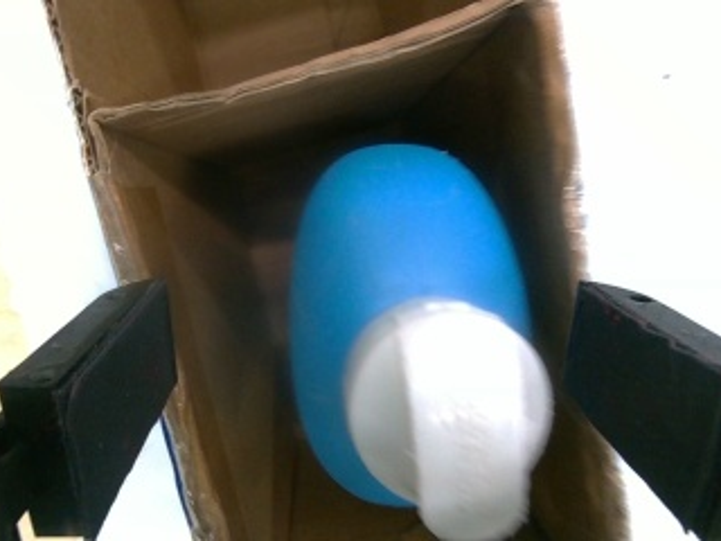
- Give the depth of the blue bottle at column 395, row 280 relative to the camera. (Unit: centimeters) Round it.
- It's roughly 10 cm from the lens.
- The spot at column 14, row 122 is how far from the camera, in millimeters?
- 251 mm from the camera.
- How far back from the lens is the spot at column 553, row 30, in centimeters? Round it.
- It's 12 cm away.
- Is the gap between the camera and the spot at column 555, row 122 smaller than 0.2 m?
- Yes
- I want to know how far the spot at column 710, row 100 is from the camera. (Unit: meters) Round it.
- The camera is 0.27 m from the spot at column 710, row 100.
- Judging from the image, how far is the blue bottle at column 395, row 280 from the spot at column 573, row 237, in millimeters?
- My estimate is 40 mm.
